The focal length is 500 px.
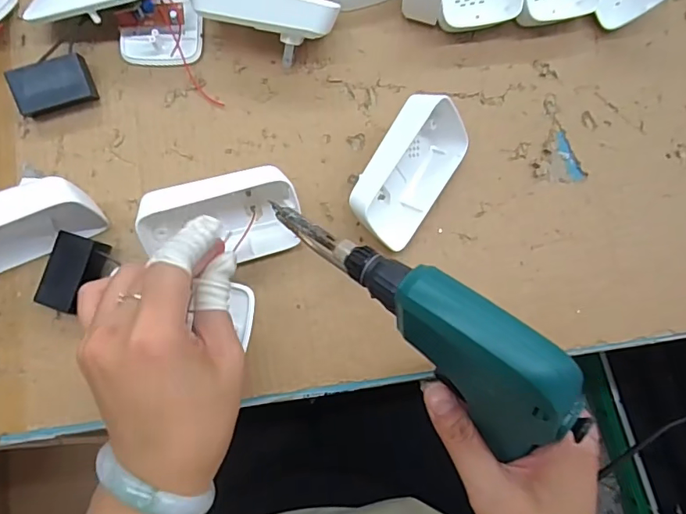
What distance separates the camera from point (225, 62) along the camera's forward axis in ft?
1.192

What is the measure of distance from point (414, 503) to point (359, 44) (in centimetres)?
34.5

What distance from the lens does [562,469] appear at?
0.251 meters

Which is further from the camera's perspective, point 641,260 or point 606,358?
point 606,358

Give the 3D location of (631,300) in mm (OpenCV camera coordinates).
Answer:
(203, 31, 353)

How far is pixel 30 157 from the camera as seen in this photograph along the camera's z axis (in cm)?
34.4

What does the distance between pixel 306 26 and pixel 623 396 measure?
948 mm

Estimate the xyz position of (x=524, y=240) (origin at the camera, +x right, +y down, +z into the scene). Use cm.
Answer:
(12.8, -1.1, 35.4)

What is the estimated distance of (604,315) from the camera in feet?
1.147

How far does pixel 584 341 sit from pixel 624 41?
0.229 meters

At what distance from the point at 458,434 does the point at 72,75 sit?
0.332 metres

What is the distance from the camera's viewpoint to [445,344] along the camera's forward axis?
0.754 ft

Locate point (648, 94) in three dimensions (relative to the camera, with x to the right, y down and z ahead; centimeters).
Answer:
(22.8, -12.1, 37.3)

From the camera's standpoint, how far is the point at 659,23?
38.4cm

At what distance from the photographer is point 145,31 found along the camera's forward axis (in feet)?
1.161

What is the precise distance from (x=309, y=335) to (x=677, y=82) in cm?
33.3

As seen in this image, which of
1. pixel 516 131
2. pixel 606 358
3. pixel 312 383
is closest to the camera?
pixel 312 383

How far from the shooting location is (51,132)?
0.349 metres

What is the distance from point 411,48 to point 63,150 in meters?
0.258

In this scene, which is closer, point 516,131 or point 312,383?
point 312,383

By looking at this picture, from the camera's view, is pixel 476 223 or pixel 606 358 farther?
pixel 606 358

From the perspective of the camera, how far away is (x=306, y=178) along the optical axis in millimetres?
353

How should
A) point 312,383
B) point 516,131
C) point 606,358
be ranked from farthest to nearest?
1. point 606,358
2. point 516,131
3. point 312,383
